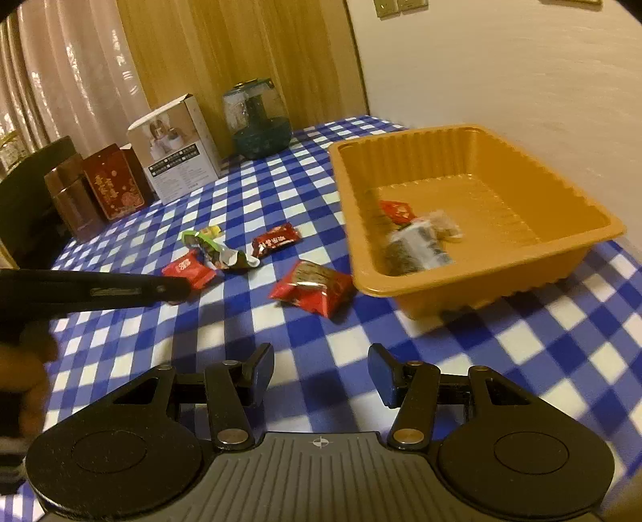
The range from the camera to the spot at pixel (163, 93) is 518 mm.
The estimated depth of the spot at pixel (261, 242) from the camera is 319 mm.
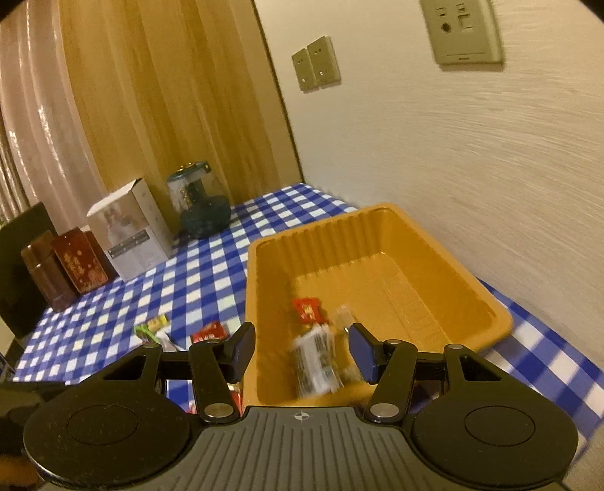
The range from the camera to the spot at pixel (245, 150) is 683 mm.
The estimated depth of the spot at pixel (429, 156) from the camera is 307 mm.
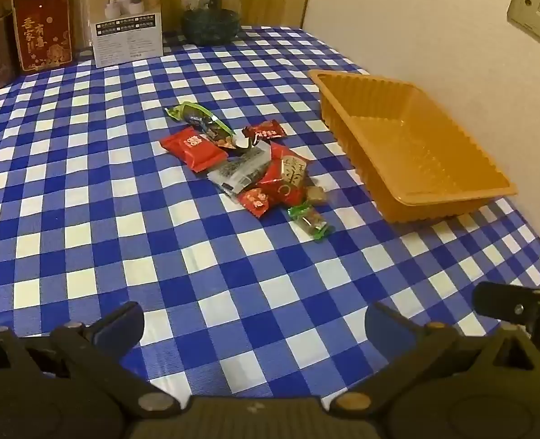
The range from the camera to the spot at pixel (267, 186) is 328 mm.
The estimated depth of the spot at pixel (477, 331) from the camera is 280 mm.
